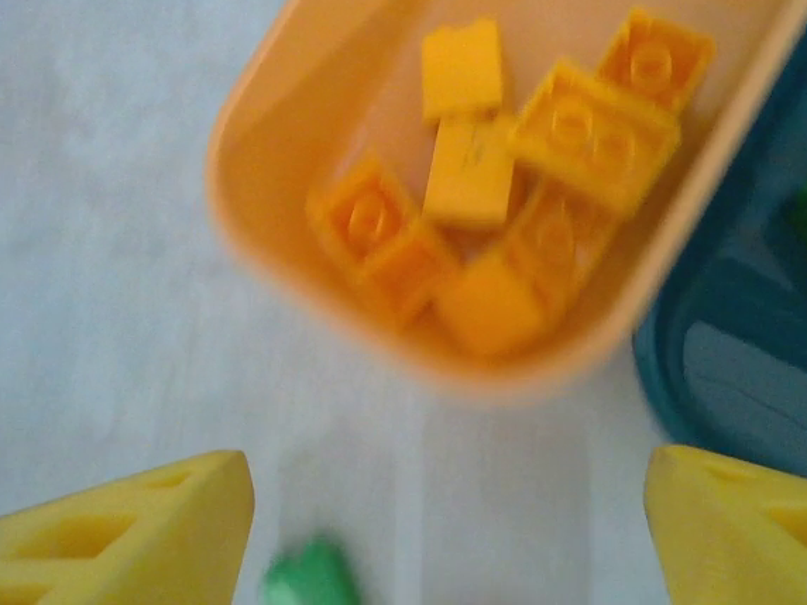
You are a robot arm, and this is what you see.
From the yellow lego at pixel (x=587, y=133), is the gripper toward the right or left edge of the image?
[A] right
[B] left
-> [B] left
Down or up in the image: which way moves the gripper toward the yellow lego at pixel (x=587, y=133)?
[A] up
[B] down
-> [A] up
